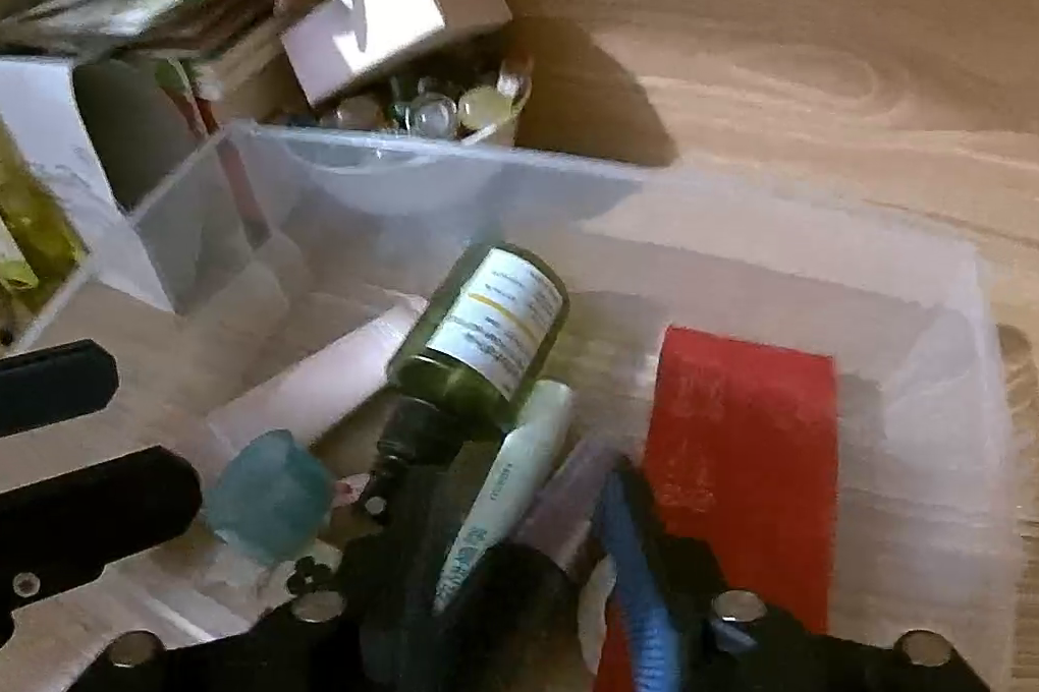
1. What depth would a depth sensor at the camera report for the red packet located at 740,459?
About 6.2 inches from the camera.
2. Hey, how wide's the green bottle located at 469,362?
It measures about 1.5 inches.
3. Estimate the physical length of the green bottle located at 469,362 from the picture.
Probably 3.6 inches.
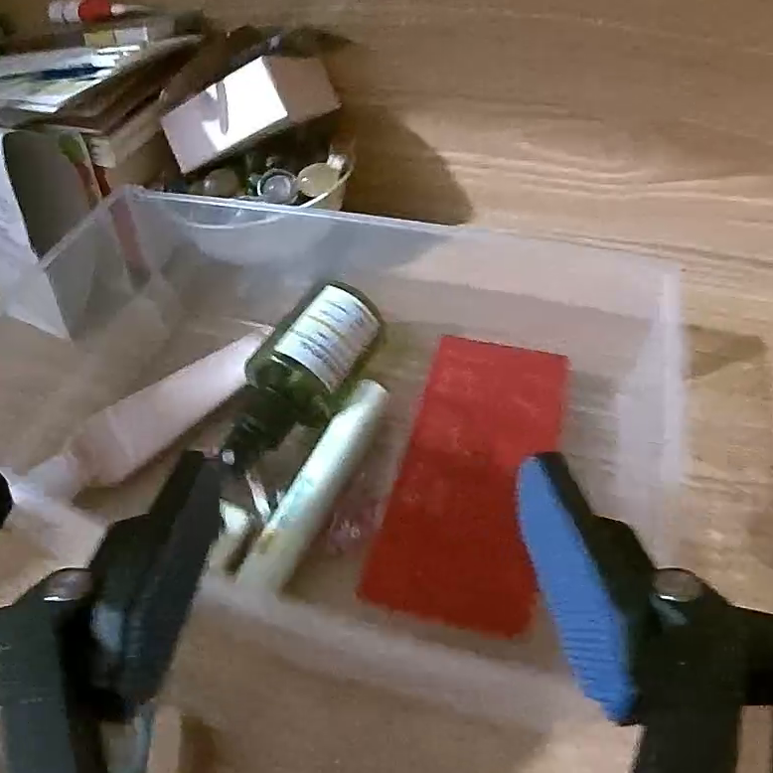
4. What depth would a depth sensor at the camera report for the green bottle located at 297,378?
About 9.3 inches from the camera.
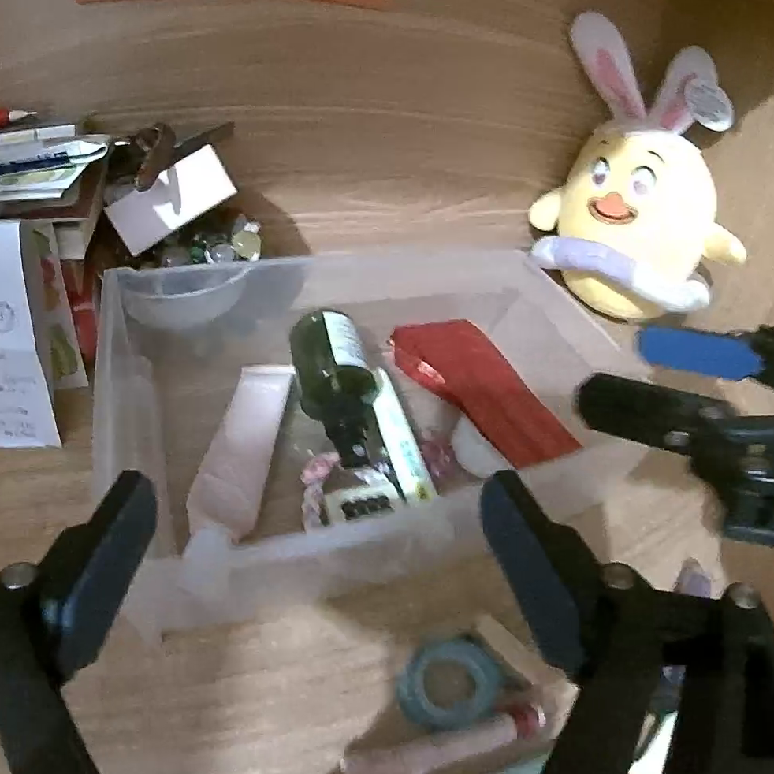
5. What depth would a depth sensor at the camera report for the teal tape roll?
About 6.6 inches from the camera.
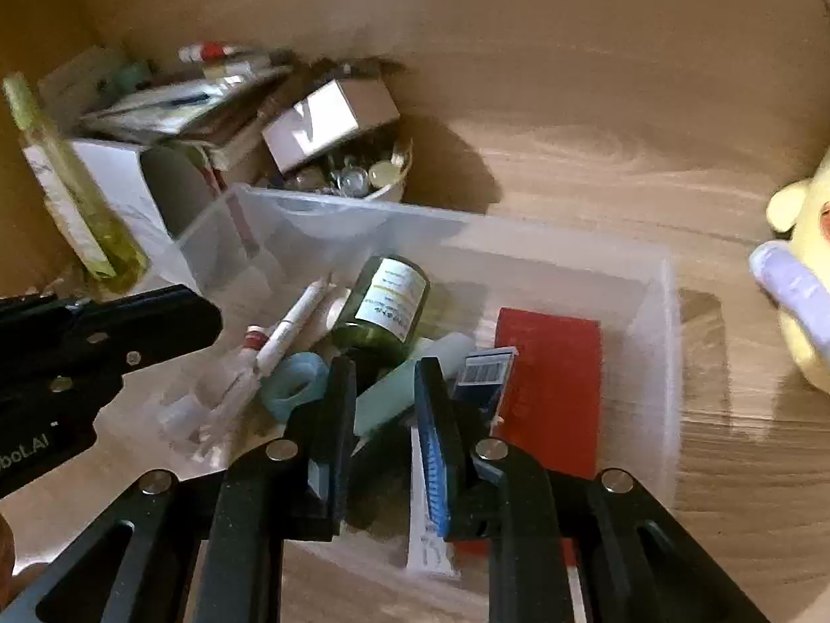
6. What depth would a depth sensor at the camera report for the green bottle located at 374,328?
About 7.8 inches from the camera.
